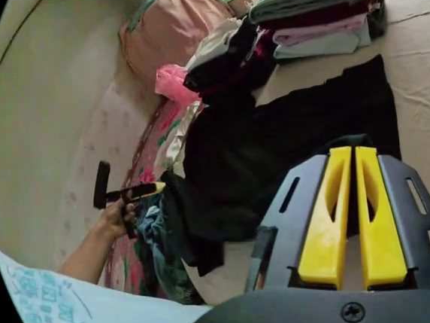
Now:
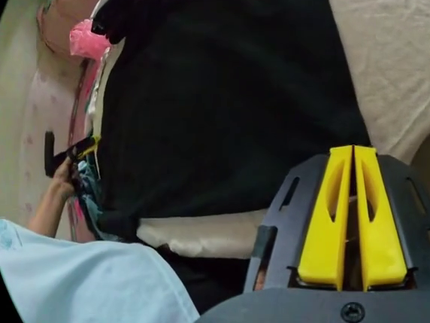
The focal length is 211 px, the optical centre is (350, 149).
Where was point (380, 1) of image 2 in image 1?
out of view
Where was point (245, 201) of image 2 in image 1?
out of view
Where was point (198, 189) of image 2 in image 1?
hidden
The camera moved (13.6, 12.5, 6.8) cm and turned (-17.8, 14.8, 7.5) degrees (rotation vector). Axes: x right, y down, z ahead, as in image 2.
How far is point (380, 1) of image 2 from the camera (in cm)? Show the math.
Match in image 1: out of view, so can't triangulate
Depth by eye ~ 27.7 cm
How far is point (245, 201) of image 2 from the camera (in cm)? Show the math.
Match in image 1: out of view, so can't triangulate
Depth by eye ~ 27.0 cm
